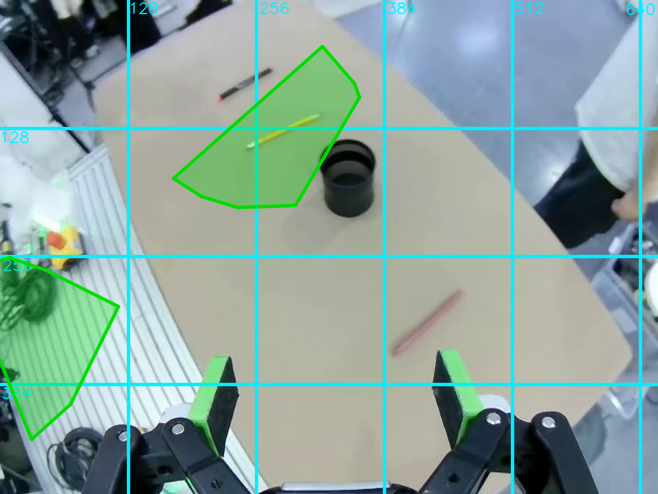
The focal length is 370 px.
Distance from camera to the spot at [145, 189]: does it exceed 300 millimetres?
Yes
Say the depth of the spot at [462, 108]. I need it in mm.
Around 1794 millimetres
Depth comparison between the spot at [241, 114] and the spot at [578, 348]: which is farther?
The spot at [241, 114]
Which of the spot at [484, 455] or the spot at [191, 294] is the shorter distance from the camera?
The spot at [484, 455]
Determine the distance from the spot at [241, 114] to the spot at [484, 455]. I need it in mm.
Around 727 millimetres
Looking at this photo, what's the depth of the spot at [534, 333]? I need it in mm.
Around 514 millimetres
